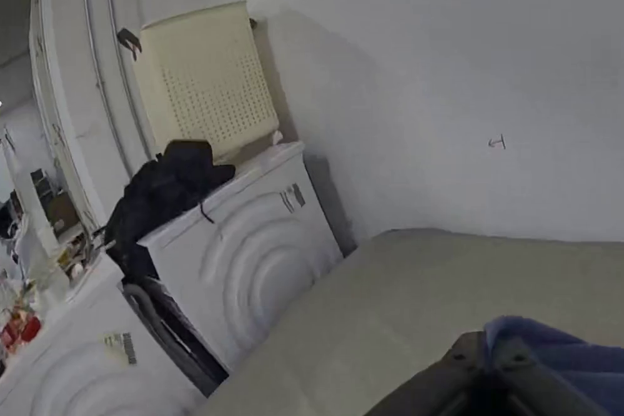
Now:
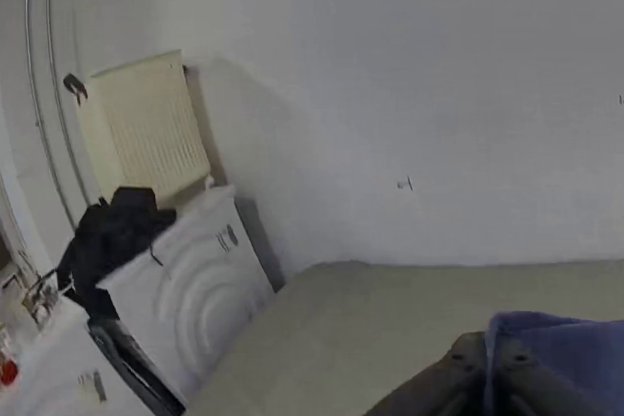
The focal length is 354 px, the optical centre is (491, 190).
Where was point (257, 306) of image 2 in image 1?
[321, 271]
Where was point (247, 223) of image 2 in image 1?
[317, 182]
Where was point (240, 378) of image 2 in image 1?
[288, 351]
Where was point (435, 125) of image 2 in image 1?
[534, 73]
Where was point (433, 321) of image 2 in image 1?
[519, 304]
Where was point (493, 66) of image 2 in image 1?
[603, 4]
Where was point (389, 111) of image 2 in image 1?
[480, 56]
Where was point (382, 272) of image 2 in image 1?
[463, 242]
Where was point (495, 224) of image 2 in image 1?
[599, 194]
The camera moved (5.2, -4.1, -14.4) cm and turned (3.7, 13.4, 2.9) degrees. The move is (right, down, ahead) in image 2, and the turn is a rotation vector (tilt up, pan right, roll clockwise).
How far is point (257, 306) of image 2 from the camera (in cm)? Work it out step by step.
Same point in image 1: (321, 271)
Lens distortion: too large to triangulate
Estimated depth ~ 101.5 cm
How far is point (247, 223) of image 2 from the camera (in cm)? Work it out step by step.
Same point in image 1: (317, 182)
Lens distortion: too large to triangulate
Estimated depth ~ 116.6 cm
